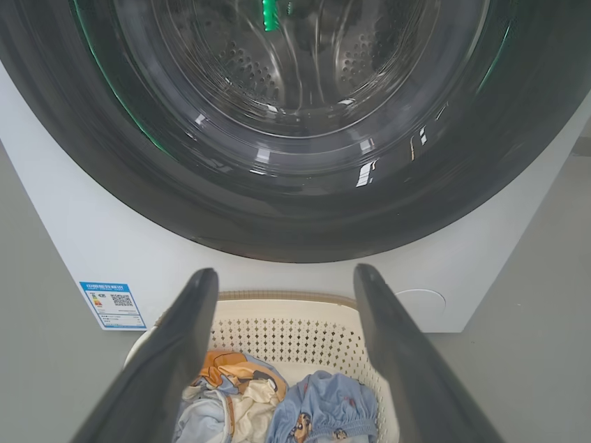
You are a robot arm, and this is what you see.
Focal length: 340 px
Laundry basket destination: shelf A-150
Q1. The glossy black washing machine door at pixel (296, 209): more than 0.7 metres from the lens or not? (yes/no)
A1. no

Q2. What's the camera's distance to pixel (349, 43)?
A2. 0.326 metres

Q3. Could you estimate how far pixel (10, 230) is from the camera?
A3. 0.721 metres

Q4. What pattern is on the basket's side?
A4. Rows of small holes

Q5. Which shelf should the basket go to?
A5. The basket should go to shelf A-150.

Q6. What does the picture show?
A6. A gripper's two fingers reach toward a basket of clothes in front of a white washing machine with a dark round door.

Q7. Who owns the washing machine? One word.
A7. Unknown

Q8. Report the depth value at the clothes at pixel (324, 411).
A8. 0.401 metres

